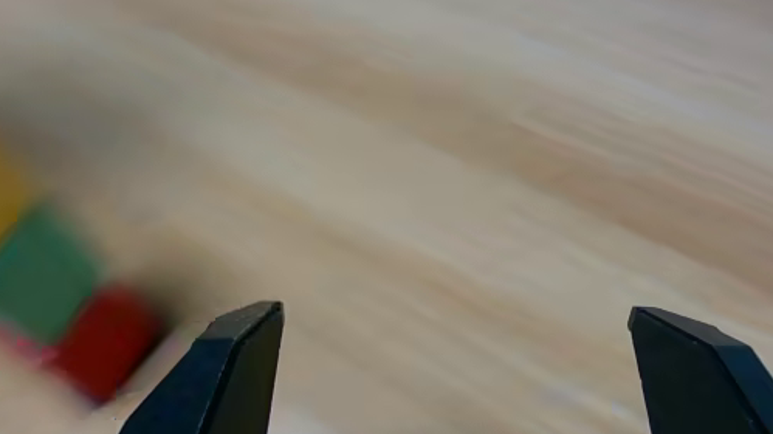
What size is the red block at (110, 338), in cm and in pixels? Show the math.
True size: about 4.1 cm
Endpoints: (73, 385), (141, 299)
Apparent size = sqrt((141 - 73)^2 + (385 - 299)^2) = 110 px
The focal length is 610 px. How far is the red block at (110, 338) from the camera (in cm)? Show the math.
Distance = focal length * true size / apparent size = 610 * 4.1 / 110 = 22.7 cm
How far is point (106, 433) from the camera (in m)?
0.235
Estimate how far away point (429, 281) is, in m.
0.251
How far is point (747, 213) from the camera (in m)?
0.245
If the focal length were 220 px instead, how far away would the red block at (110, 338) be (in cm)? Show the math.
Distance = focal length * true size / apparent size = 220 * 4.1 / 110 = 8.2 cm
